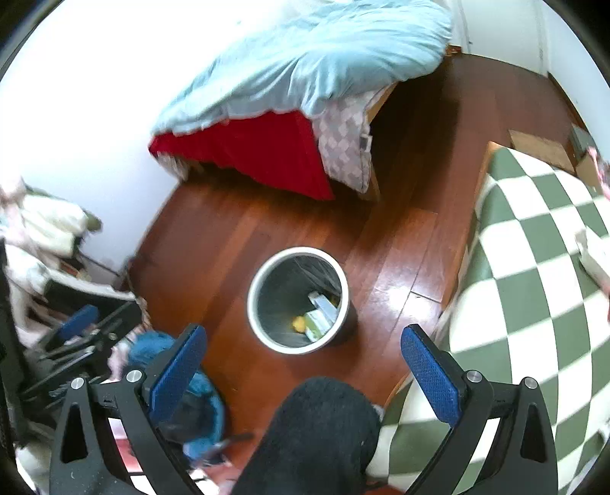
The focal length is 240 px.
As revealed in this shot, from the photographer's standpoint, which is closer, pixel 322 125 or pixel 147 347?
pixel 322 125

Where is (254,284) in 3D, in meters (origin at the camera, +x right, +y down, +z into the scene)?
(-0.119, 0.062, 0.561)

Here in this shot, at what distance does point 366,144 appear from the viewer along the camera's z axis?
0.53 metres

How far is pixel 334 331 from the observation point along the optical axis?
441 millimetres

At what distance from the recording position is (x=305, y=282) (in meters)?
0.66

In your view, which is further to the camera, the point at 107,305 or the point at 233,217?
the point at 233,217

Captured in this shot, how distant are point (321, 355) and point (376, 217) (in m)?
0.51

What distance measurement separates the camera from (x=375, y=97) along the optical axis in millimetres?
480

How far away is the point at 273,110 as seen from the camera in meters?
0.55

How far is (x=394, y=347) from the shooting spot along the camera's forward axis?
1.992 feet

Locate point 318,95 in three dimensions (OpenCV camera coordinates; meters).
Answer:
(0.030, -0.320, 0.378)

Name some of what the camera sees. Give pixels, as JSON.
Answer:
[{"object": "green-and-white checked cloth", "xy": [534, 274]}]

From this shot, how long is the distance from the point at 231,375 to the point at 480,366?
31.97 inches

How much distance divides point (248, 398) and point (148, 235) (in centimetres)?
140.3

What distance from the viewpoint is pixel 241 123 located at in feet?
2.26

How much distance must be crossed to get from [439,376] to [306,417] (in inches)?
8.87

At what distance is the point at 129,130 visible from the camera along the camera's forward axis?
108.2 cm

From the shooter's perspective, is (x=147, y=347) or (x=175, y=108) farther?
(x=175, y=108)
